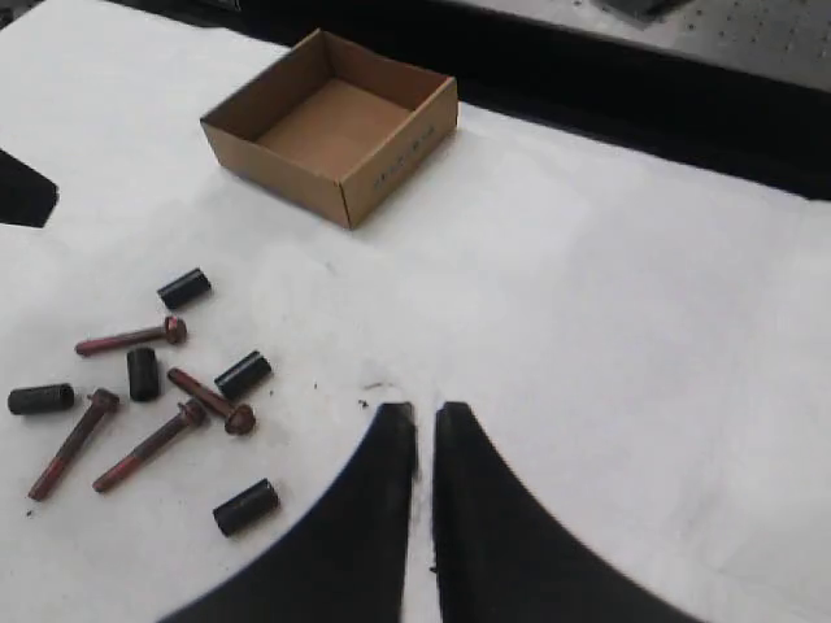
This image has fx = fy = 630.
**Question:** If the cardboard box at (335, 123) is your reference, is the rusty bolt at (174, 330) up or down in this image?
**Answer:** Down

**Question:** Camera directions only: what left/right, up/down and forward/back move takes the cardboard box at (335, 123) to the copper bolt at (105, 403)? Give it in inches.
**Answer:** 4.9 inches to the left, 8.8 inches down, 6.6 inches back

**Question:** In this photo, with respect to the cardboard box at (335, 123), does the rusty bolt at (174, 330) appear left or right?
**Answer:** Left

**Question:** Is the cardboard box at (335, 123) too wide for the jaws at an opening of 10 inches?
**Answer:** No

